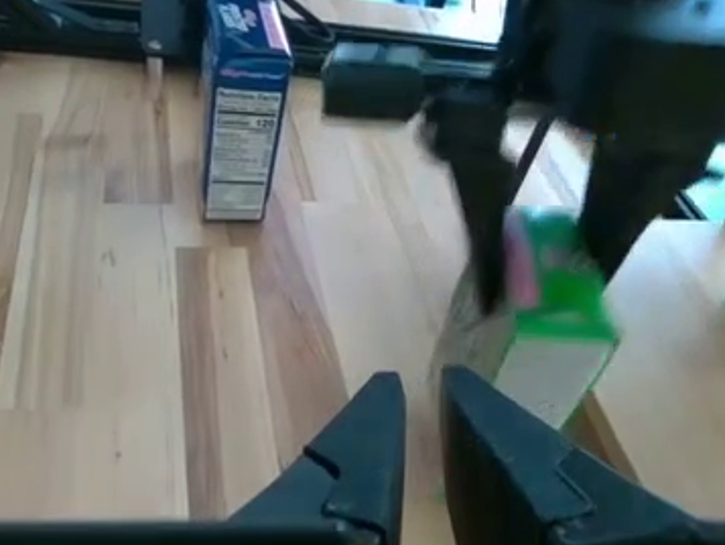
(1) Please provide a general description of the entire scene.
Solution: The photograph shows a light wooden surface made of joined planks, with a dark blue box bearing a nutrition label standing towards the back. On the right, a blurred dark robotic mechanism is positioned at a box with green and white sides. Two dark gripper fingers extend into view from the bottom edge.
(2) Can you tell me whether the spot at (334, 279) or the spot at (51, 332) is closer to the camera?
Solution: the spot at (51, 332)
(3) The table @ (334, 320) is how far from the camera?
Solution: 15.7 inches
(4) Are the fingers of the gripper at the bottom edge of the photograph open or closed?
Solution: Nearly closed, with a narrow gap
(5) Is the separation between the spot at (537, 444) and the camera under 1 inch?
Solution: nope
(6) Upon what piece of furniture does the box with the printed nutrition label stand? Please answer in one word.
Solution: Table
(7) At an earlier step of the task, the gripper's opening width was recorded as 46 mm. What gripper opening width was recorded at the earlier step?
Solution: 46 mm
